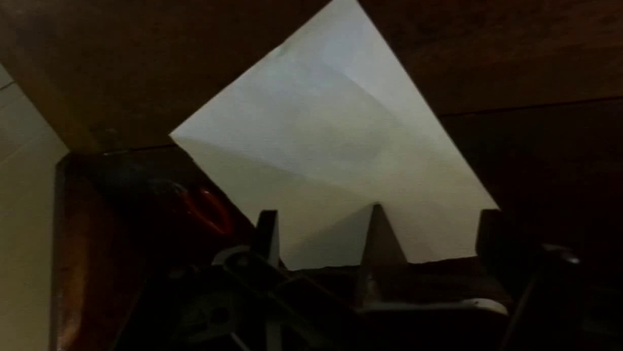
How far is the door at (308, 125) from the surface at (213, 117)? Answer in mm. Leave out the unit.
100
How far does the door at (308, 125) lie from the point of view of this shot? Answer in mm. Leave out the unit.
349
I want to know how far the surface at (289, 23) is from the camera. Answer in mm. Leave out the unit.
290
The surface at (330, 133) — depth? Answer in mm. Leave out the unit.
349
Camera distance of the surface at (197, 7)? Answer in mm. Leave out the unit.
303
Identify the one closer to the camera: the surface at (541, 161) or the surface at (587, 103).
surface at (587, 103)
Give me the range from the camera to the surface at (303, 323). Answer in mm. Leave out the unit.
82
